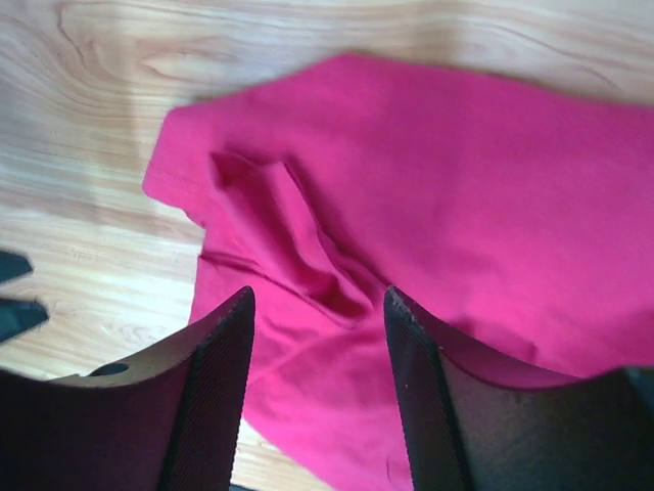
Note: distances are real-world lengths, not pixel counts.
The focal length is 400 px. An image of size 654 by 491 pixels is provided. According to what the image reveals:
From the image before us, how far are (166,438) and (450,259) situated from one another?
0.490 feet

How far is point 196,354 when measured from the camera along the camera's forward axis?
0.281 feet

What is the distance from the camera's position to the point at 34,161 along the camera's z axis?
0.748 feet

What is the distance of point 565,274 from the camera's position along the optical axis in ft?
0.608

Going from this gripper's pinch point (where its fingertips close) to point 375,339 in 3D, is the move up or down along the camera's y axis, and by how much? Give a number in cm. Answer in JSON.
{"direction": "down", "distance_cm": 3.2}

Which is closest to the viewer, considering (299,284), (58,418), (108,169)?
(58,418)

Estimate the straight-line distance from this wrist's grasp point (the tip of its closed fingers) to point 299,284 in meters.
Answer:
0.048

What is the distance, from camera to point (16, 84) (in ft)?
0.674

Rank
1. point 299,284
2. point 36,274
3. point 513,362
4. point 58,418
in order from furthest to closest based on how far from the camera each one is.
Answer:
point 36,274, point 299,284, point 513,362, point 58,418

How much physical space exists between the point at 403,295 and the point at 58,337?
0.295 m

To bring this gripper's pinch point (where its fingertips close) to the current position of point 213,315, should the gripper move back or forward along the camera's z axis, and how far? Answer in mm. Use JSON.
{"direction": "back", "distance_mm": 34}

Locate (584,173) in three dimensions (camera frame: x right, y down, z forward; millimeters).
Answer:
(104, -28, 156)

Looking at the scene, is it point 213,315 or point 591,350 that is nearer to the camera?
point 213,315

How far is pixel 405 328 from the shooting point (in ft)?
0.390

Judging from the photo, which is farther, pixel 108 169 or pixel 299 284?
pixel 108 169

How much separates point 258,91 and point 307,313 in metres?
0.113

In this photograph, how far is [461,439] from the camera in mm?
70

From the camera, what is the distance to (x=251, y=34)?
172 mm

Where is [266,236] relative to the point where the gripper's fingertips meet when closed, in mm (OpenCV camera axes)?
(-25, -24, 35)

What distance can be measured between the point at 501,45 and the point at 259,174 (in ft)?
0.368

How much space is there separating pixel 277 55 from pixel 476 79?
8.5cm

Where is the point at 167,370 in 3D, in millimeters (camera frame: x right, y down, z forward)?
(-29, 24, 74)

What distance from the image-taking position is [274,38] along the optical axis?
0.171 meters

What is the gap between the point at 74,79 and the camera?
0.650ft

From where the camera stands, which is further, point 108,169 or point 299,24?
point 108,169

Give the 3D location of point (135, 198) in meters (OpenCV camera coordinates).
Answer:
(-0.108, -0.026, 0.227)

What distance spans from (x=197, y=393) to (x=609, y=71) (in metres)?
0.185
